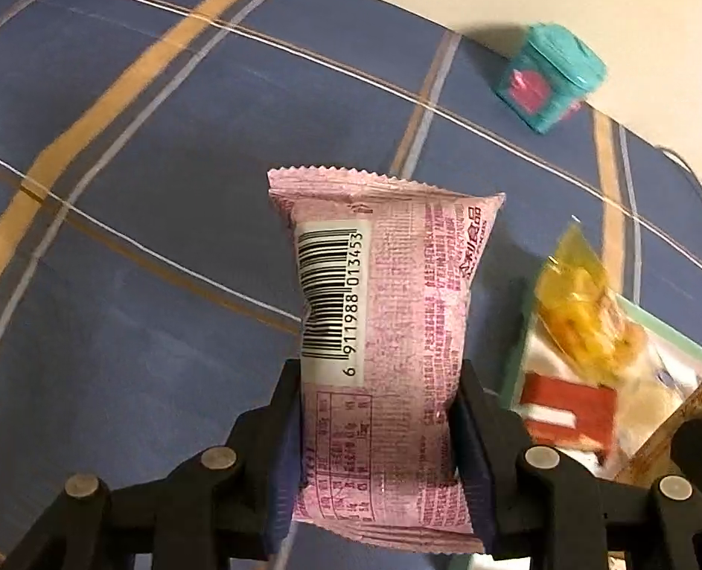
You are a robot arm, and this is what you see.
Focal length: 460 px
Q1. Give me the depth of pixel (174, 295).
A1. Estimated at 10.2 in.

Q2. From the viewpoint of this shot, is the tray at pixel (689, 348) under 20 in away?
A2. yes

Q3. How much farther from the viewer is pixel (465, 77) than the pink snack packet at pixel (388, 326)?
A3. It's 12.7 in farther away.

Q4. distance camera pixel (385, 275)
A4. 4.1 in.

